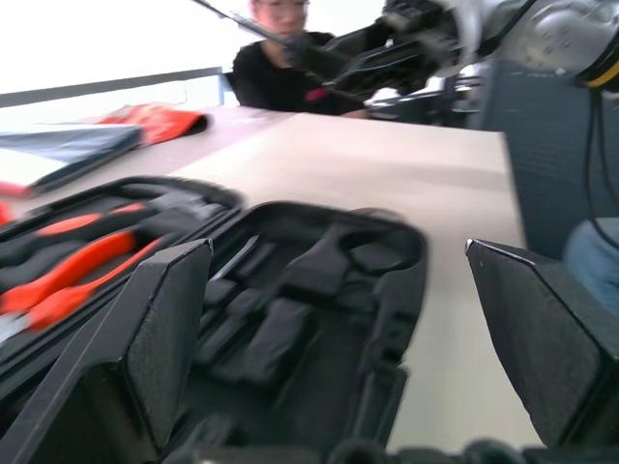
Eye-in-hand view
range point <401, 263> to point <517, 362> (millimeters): 176
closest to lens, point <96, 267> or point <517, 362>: point <517, 362>
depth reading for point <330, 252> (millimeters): 251
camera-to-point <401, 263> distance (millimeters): 253
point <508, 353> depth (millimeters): 82
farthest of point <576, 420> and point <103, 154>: point <103, 154>
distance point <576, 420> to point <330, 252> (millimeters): 191
